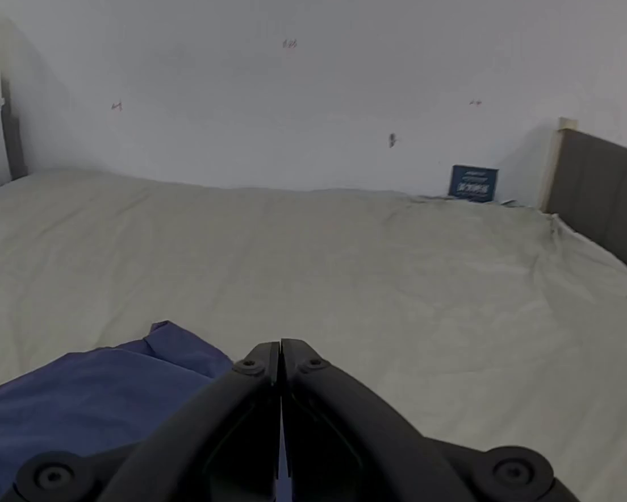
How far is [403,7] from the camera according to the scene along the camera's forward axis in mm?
766

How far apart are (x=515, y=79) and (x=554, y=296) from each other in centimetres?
74.8

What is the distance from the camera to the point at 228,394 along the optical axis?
2.98 inches

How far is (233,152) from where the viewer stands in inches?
40.14

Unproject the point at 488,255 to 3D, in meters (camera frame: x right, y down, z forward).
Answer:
(0.398, 0.021, 0.672)

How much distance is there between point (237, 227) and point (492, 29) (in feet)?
3.267

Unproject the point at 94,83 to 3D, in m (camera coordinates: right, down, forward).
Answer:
(-0.820, -0.603, 0.905)

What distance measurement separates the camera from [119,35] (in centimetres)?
81.7

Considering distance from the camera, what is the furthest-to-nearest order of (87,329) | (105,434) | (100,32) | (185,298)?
(100,32), (185,298), (87,329), (105,434)

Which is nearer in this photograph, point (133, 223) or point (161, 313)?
point (161, 313)

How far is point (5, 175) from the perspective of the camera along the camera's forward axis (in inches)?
36.91

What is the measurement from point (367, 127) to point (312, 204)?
322mm

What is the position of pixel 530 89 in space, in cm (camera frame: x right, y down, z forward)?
(75.9, -51.2, 85.0)

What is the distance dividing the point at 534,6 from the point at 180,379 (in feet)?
4.482

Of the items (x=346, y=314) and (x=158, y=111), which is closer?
(x=346, y=314)

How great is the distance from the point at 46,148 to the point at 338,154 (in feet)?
4.121

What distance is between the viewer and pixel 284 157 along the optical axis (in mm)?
1020

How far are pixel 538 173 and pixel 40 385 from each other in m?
1.437

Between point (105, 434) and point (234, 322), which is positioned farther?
point (234, 322)

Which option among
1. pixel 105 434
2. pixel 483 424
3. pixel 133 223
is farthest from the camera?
pixel 133 223

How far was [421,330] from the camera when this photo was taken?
1.564ft

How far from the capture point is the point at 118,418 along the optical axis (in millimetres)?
299

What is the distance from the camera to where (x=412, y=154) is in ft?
3.263
